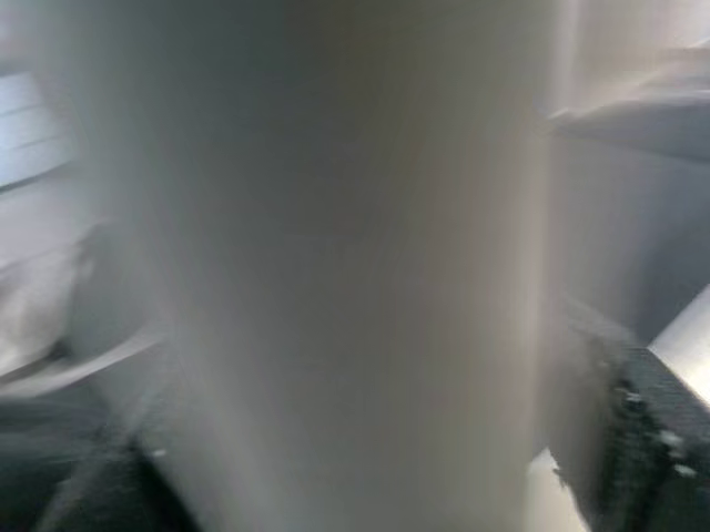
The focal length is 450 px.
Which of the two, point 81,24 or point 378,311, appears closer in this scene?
point 378,311

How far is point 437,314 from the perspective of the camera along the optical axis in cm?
7.4

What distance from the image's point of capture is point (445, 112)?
9.2 cm

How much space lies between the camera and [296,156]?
8.3 centimetres

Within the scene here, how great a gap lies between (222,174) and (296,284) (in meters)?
0.029

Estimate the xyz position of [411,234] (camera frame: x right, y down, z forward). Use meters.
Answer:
(0.010, -0.005, 0.085)

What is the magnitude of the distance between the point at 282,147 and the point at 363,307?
0.111 ft

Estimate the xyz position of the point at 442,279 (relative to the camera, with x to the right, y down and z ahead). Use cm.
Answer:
(1.5, 0.3, 7.6)

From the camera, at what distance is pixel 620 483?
62 mm

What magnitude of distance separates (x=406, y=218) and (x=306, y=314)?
2.7 centimetres

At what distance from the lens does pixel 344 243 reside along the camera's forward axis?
0.246 feet

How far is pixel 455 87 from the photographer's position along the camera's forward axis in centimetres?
9.0

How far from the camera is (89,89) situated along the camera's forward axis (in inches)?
4.29

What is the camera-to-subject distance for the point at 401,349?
7.4 centimetres

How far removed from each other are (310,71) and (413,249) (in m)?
0.036

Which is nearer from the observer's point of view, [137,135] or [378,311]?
[378,311]

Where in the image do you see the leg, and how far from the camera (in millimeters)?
(355, 267), 76 millimeters
